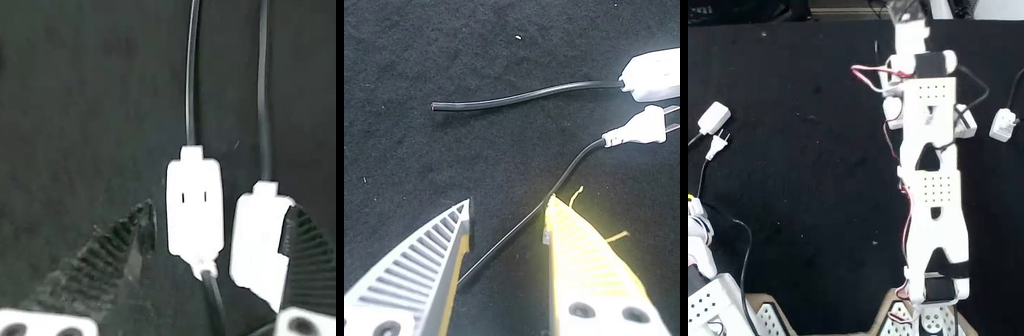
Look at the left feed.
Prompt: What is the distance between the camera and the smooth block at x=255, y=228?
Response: 18.7 cm

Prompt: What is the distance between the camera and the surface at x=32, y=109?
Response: 20.6 cm

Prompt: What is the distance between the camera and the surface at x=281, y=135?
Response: 19.9 cm

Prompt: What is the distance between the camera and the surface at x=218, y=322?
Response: 20.5 cm

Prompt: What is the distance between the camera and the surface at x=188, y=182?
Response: 18.7 cm

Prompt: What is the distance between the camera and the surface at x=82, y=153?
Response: 20.6 cm

